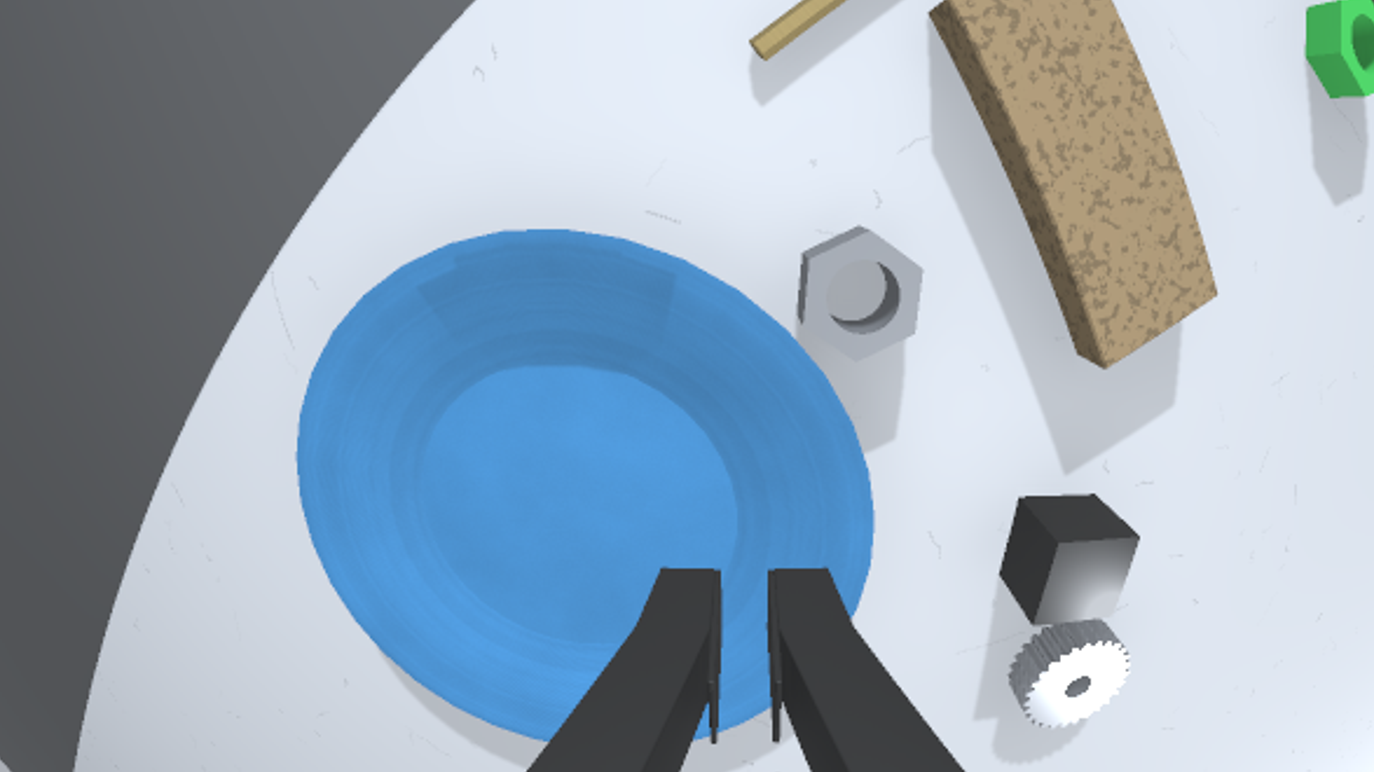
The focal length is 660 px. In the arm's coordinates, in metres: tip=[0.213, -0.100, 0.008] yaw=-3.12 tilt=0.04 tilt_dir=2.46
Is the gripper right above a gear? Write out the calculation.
Gear: pixel (1063, 663)
Where the gripper would land: (735, 423)
Error right in the picture ≈ 0.125 m
Error up in the picture ≈ -0.102 m
Picture right, in the arm's axes = (cos(yaw), sin(yaw)) = (cos(-3.12), sin(-3.12)) = (-1.000, -0.022)
Picture up, in the arm's axes = (-sin(yaw), cos(yaw)) = (0.022, -1.000)
Move = error right × picture right + error up × picture up = 0.125 × (-1.000, -0.022) + (-0.102) × (0.022, -1.000) = (-0.127, 0.099) m
New position = tip + move = (0.213, -0.100) + (-0.127, 0.099) = (0.086, -0.001) m
Length of the move = √((-0.127)² + 0.099²) = 0.161 m
Lined up (within 0.02 m)? 0.161 ≥ 0.02, so no
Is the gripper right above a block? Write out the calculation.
Block: pixel (1066, 557)
Where the gripper would land: (735, 423)
Error right in the picture ≈ 0.103 m
Error up in the picture ≈ -0.040 m
Picture right, in the arm's axes = (cos(yaw), sin(yaw)) = (cos(-3.12), sin(-3.12)) = (-1.000, -0.022)
Picture up, in the arm's axes = (-sin(yaw), cos(yaw)) = (0.022, -1.000)
Move = error right × picture right + error up × picture up = 0.103 × (-1.000, -0.022) + (-0.040) × (0.022, -1.000) = (-0.104, 0.038) m
New position = tip + move = (0.213, -0.100) + (-0.104, 0.038) = (0.109, -0.062) m
Length of the move = √((-0.104)² + 0.038²) = 0.111 m
Lined up (within 0.02 m)? 0.111 ≥ 0.02, so no
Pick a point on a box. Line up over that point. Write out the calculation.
Box: pixel (1082, 150)
Where the gripper would land: (735, 423)
Error right in the picture ≈ 0.099 m
Error up in the picture ≈ 0.084 m
Picture right, in the arm's axes = (cos(yaw), sin(yaw)) = (cos(-3.12), sin(-3.12)) = (-1.000, -0.022)
Picture up, in the arm's axes = (-sin(yaw), cos(yaw)) = (0.022, -1.000)
Move = error right × picture right + error up × picture up = 0.099 × (-1.000, -0.022) + 0.084 × (0.022, -1.000) = (-0.097, -0.086) m
New position = tip + move = (0.213, -0.100) + (-0.097, -0.086) = (0.116, -0.186) m
Length of the move = √((-0.097)² + (-0.086)²) = 0.130 m
Lined up already (within 0.02 m)? 0.130 ≥ 0.02, so no
